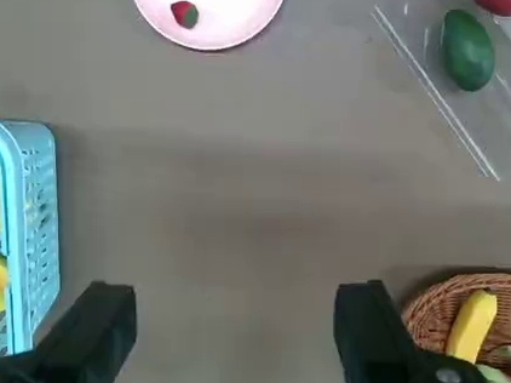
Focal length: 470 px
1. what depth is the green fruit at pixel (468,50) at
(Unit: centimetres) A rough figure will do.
That's 53 cm.
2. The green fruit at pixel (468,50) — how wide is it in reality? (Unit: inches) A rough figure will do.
I'd say 2 in.
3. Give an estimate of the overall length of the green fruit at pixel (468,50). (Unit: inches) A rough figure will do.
I'd put the green fruit at pixel (468,50) at 4 in.
